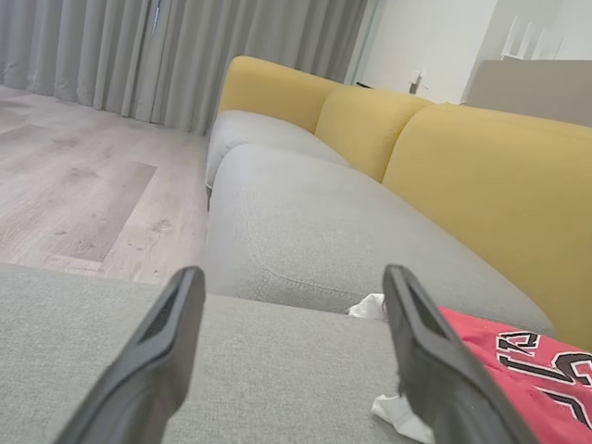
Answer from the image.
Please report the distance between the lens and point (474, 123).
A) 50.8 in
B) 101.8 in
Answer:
A
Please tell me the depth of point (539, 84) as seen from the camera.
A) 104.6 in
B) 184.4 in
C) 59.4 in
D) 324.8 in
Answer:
C
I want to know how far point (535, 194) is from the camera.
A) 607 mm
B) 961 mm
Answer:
B
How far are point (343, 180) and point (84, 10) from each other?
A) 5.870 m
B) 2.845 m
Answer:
B
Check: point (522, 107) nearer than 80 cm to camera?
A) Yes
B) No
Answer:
B
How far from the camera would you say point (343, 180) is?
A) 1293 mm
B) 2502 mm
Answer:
A
